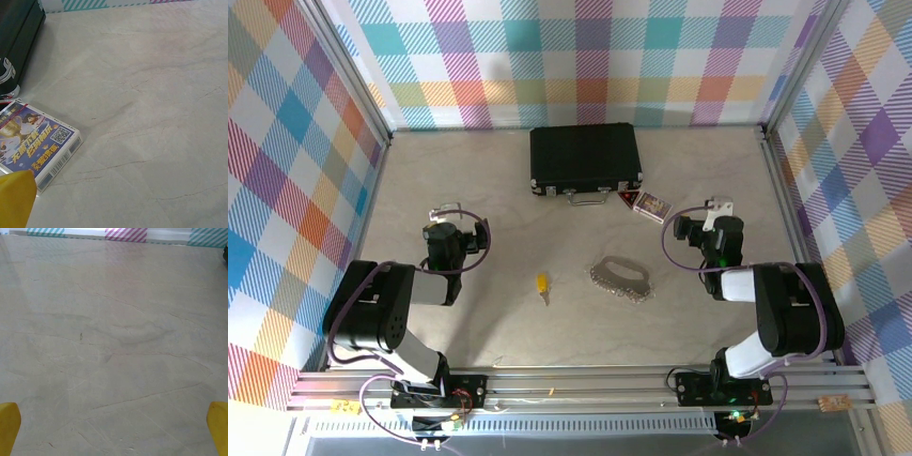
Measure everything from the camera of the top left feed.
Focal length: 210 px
<question>I'm aiming for the card pack near 24,134: left or right from here? Reply in plain English.</question>
<answer>Confirmed: left.</answer>
<question>What planar nudge makes the fingers point straight at the case near 1,30? Reply in plain English.</question>
<answer>About 5.8 inches to the left and 1.8 inches up.</answer>
